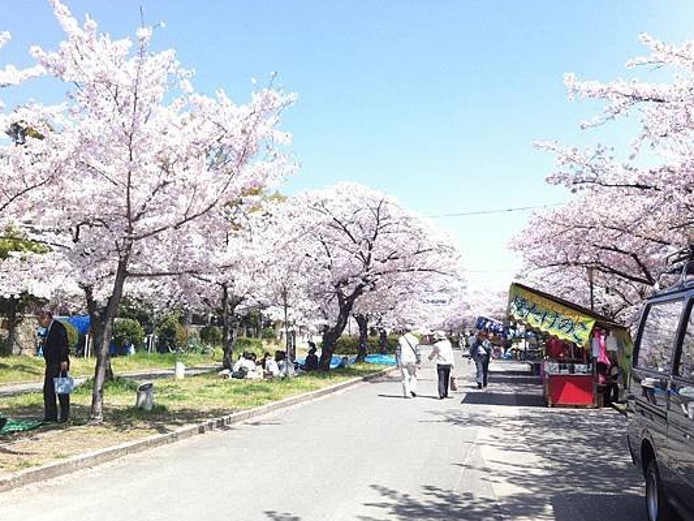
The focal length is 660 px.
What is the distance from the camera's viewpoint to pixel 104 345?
11.7 m

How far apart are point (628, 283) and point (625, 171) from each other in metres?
15.0

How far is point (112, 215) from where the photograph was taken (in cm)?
1147

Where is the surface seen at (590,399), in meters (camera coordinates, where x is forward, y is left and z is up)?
(15.99, -5.87, -3.34)

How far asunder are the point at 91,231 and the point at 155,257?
49.4 inches

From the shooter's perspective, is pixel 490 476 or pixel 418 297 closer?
pixel 490 476

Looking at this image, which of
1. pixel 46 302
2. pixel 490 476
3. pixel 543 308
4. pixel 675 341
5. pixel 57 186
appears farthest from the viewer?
pixel 46 302

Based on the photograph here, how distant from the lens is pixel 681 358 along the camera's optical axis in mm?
5004

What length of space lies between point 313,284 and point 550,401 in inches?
533

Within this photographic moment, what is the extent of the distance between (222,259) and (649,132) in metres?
8.05

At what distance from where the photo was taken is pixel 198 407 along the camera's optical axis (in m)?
14.1

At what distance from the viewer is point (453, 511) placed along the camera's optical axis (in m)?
6.31

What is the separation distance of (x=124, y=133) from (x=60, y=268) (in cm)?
783

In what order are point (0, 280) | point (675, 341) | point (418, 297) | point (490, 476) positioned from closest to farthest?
point (675, 341) < point (490, 476) < point (0, 280) < point (418, 297)

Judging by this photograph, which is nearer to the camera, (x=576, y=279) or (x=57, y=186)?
(x=57, y=186)

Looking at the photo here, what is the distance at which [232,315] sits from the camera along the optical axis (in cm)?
2815

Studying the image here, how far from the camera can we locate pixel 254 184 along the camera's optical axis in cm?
1195

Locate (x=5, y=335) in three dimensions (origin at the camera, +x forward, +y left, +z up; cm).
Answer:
(3022, 1547, -340)

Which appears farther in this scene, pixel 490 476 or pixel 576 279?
pixel 576 279

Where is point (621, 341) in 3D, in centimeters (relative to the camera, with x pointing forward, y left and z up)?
(1779, -737, -218)

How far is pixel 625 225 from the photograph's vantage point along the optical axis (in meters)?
17.2

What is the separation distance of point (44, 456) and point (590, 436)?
848 cm

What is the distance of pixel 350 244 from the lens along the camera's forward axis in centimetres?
2766
